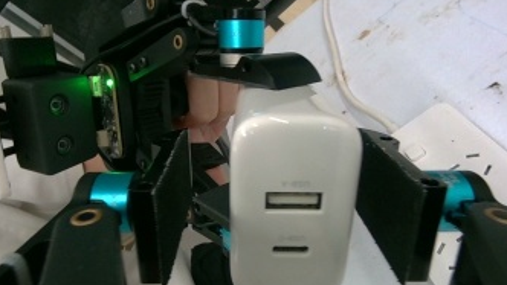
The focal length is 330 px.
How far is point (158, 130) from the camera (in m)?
0.170
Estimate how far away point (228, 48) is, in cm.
10.7
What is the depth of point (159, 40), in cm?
13.4
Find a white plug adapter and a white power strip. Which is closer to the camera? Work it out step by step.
White plug adapter: at (297, 153), depth ≈ 7.9 cm
White power strip: at (445, 144), depth ≈ 24.2 cm
Compare the depths: 7.9 < 24.2
Closer to the camera: white plug adapter
